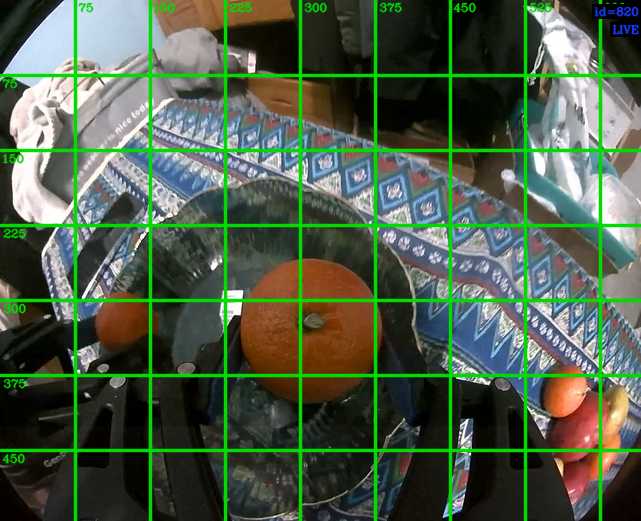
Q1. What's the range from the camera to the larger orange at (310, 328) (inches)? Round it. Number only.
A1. 3

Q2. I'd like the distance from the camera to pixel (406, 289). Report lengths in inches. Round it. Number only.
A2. 5

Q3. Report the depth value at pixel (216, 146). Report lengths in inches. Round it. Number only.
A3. 11

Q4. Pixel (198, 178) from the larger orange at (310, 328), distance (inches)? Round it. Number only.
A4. 10

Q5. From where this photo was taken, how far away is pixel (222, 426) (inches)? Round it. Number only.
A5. 6

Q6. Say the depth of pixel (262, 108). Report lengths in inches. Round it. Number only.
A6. 29

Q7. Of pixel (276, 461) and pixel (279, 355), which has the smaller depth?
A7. pixel (279, 355)

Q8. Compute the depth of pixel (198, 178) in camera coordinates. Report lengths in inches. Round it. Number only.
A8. 11

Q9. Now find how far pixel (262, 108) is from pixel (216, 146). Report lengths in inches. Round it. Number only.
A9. 23

